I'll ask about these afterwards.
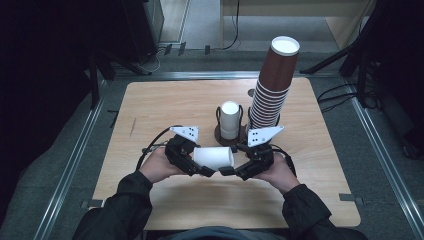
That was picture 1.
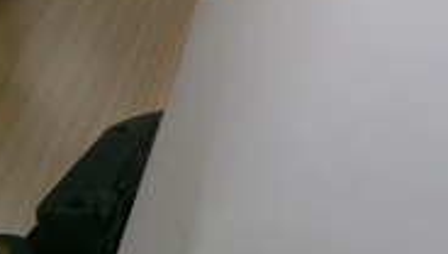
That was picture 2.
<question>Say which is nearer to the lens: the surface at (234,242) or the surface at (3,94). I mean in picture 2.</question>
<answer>The surface at (234,242)</answer>
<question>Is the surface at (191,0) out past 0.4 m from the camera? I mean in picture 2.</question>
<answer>No</answer>
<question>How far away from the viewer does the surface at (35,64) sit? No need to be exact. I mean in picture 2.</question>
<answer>~0.24 m</answer>
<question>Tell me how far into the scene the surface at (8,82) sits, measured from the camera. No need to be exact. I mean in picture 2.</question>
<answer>~0.24 m</answer>
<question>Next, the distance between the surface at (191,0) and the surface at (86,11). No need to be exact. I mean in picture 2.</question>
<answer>~0.05 m</answer>
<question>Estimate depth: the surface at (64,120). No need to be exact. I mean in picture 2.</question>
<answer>~0.23 m</answer>
